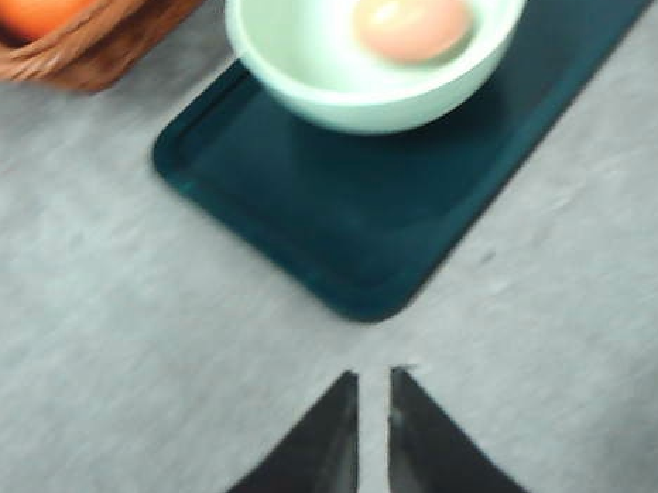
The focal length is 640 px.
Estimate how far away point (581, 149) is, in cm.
31.1
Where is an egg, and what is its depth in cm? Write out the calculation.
Pixel: (411, 19)
Edges: (353, 19), (470, 19)
Size in the image = 470 - 353 = 117 px
True size ≈ 5.8 cm
Depth = focal length × true size / size in the image = 640 × 5.8 / 117 = 31.7 cm
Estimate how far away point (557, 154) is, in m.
0.311
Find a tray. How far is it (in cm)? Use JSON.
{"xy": [357, 216], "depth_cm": 30.7}
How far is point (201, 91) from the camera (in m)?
0.361
